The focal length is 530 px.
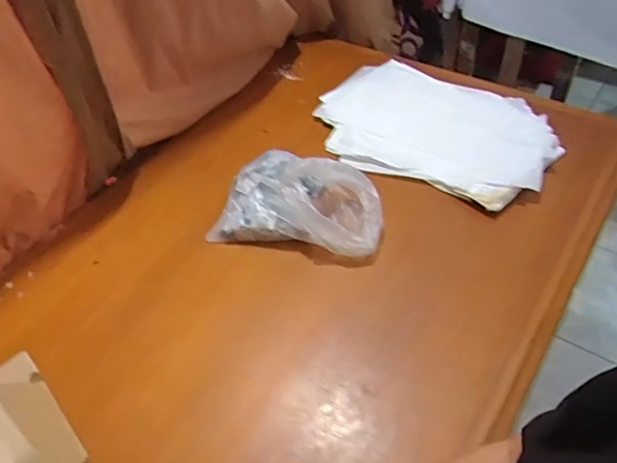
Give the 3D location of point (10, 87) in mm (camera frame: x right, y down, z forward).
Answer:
(-411, -199, 728)

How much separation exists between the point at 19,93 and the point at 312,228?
46.1cm

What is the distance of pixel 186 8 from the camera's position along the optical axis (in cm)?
92.8

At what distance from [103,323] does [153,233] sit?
181mm

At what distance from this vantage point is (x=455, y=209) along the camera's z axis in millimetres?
874

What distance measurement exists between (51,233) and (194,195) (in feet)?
0.84

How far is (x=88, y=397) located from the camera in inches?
27.91

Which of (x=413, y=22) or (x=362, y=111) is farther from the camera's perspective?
(x=413, y=22)

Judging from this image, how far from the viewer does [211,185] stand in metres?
1.00

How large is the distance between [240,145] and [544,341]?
66.1cm

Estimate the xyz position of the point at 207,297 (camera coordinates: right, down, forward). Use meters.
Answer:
(-0.155, 0.101, 0.811)

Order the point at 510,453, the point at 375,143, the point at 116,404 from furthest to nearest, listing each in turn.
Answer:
the point at 375,143
the point at 116,404
the point at 510,453

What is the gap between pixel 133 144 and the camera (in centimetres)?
97.4

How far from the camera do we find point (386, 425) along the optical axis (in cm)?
66.2

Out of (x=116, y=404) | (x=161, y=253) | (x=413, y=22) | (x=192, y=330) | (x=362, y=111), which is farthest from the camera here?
(x=413, y=22)

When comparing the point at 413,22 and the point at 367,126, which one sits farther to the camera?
the point at 413,22

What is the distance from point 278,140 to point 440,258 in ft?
1.45

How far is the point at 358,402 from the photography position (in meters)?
0.68

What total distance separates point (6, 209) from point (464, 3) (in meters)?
1.12

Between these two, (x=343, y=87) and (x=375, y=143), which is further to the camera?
(x=343, y=87)

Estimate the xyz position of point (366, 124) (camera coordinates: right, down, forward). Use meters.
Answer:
(0.115, -0.212, 1.050)

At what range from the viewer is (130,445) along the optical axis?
0.68m

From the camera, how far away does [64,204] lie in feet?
2.99
